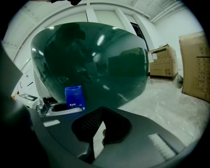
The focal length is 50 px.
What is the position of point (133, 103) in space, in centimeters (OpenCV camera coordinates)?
(21.7, 15.8, 33.1)

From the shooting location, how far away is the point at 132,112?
0.842 feet

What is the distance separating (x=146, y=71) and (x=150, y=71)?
0.618 metres

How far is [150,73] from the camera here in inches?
29.91

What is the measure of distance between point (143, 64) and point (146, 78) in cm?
14.5

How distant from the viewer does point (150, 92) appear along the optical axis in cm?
37.9

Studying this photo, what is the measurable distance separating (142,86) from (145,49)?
35.8 cm

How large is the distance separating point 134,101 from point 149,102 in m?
0.117

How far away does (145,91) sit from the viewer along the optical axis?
0.433 meters

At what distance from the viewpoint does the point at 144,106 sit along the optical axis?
0.267 meters

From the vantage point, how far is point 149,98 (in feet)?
1.040

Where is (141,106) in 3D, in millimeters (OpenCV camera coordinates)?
(246, 162, 275)

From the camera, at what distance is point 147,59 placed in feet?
1.158

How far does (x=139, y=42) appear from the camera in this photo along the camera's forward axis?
0.915 feet

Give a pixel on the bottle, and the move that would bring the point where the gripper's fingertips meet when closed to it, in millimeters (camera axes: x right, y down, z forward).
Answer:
[75,97], offset (-82, -11, 23)
